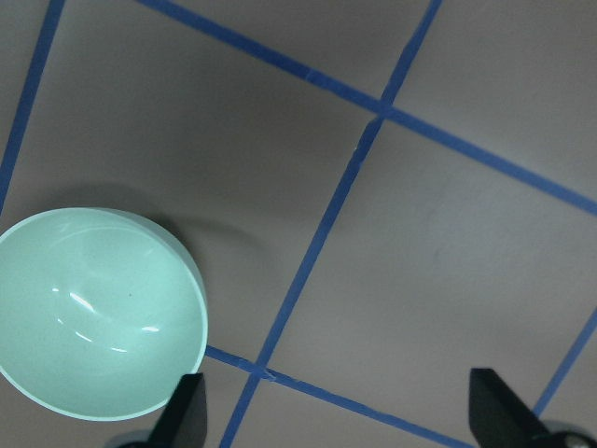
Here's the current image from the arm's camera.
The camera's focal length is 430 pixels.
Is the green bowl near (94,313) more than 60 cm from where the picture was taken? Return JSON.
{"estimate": false}
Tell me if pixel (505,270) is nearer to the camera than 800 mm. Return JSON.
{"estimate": true}
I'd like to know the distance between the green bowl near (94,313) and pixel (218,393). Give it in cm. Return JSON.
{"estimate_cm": 12.1}
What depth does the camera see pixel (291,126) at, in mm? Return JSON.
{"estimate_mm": 317}
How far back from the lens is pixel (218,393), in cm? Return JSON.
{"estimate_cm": 36.7}
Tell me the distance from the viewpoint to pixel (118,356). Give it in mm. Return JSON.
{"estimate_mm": 338}
